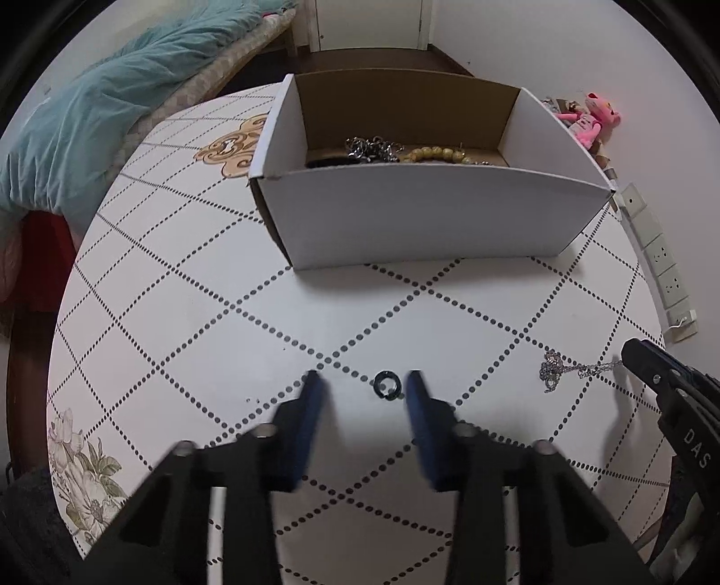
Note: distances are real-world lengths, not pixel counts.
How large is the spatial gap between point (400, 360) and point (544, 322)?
0.092m

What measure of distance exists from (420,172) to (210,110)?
13.40 inches

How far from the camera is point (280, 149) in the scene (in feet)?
0.371

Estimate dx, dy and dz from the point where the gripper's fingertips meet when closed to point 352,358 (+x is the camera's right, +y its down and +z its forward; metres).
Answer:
(-0.005, -0.009, 0.003)

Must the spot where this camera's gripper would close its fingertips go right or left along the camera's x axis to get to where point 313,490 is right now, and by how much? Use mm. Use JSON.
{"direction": "left", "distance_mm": 23}

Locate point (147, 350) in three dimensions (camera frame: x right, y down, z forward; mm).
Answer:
(-135, 28, 133)

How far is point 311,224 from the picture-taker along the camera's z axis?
116 mm

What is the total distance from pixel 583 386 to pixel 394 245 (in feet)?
0.468

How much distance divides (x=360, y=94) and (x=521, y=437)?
0.776 ft

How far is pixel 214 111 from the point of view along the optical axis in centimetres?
25.0

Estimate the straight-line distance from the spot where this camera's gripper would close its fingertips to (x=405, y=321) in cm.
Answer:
3.6

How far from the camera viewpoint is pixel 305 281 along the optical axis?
150mm

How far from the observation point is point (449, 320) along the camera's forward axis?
141mm

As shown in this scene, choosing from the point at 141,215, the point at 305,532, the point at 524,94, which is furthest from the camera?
the point at 141,215

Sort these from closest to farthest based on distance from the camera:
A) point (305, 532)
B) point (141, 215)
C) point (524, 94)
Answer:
1. point (305, 532)
2. point (524, 94)
3. point (141, 215)

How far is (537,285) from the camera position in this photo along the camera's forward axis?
0.149m

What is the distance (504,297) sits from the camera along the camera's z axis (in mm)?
146

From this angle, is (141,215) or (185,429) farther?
(141,215)

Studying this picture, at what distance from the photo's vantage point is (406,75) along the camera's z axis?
0.140 metres

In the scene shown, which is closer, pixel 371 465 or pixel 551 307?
pixel 371 465

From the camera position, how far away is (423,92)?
0.153 m

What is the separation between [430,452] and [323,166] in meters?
0.168

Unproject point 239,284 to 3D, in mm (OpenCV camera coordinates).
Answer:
(-72, -13, 150)

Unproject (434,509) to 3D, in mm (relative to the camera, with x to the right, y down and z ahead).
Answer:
(35, 98, 103)

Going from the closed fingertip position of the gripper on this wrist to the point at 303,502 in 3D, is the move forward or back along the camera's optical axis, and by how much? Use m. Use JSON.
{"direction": "back", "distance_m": 0.025}

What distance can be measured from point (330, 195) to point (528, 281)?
0.129 meters

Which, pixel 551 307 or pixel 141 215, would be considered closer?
pixel 551 307
